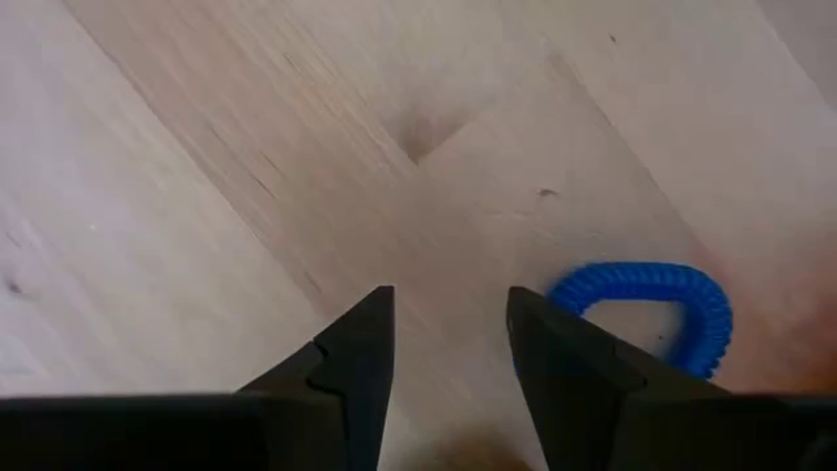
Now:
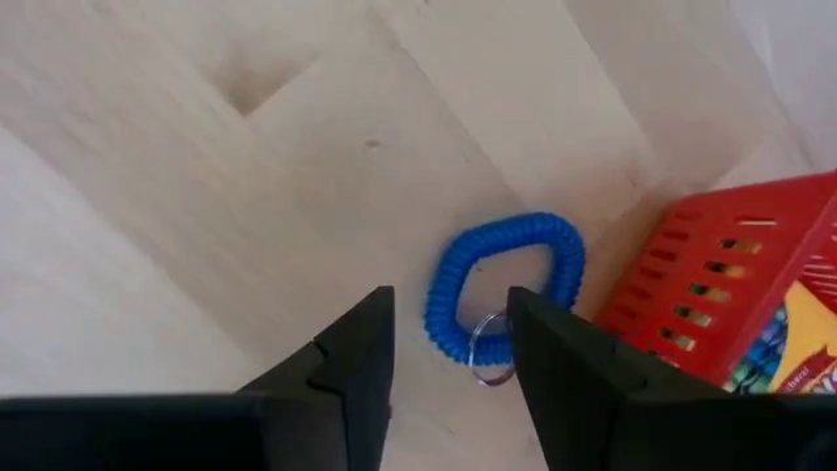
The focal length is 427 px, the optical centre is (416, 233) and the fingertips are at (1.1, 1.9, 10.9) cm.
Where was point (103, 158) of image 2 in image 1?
[280, 201]
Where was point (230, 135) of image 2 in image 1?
[400, 180]
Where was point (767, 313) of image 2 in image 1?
out of view
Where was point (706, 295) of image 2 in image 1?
out of view
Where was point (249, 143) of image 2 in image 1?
[417, 188]
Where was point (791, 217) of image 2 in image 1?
out of view
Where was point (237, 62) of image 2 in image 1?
[412, 110]
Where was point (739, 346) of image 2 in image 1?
out of view
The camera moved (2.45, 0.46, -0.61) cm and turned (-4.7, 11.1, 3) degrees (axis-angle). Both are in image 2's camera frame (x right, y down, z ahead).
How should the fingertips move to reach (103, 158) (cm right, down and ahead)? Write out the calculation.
Same point in image 1: (280, 201)
Lens distortion: small
With the camera's turn undone = (280, 201) rotated by (4.7, -11.1, -3) degrees = (177, 171)
Parallax in x = 177 - 103 = 74 px
Pixels from centre = 177 - 416 = -239 px
Depth = (focal length × move right - pixels from centre × move ahead) / parallax = (427 × 2.45 - (-239) × (-0.61)) / 74 = (1046.15 - 145.79) / 74 = 900.36 / 74 = 12.2 cm
Right of the camera = (x - centre x) × depth / focal length = (103 - 416) × 12.2 / 427 = -8.9 cm
Down from the camera = (y - centre y) × depth / focal length = (158 - 233) × 12.2 / 427 = -2.1 cm
Offset = (right, down, depth) - fingertips = (-8.9, -2.1, 12.2) - (1.1, 1.9, 10.9) = (-10.0, -4.0, 1.3) cm
Would closing now pinch that exact spot? no
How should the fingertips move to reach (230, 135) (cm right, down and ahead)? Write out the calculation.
Same point in image 1: (400, 180)
Lens distortion: small
With the camera's turn undone = (400, 180) rotated by (4.7, -11.1, -3) degrees = (311, 145)
Parallax in x = 311 - 230 = 81 px
Pixels from centre = 311 - 416 = -105 px
Depth = (focal length × move right - pixels from centre × move ahead) / parallax = (427 × 2.45 - (-105) × (-0.61)) / 81 = (1046.15 - 64.05) / 81 = 982.1 / 81 = 12.1 cm
Right of the camera = (x - centre x) × depth / focal length = (230 - 416) × 12.1 / 427 = -5.3 cm
Down from the camera = (y - centre y) × depth / focal length = (135 - 233) × 12.1 / 427 = -2.8 cm
Offset = (right, down, depth) - fingertips = (-5.3, -2.8, 12.1) - (1.1, 1.9, 10.9) = (-6.4, -4.7, 1.2) cm
Would closing now pinch that exact spot? no
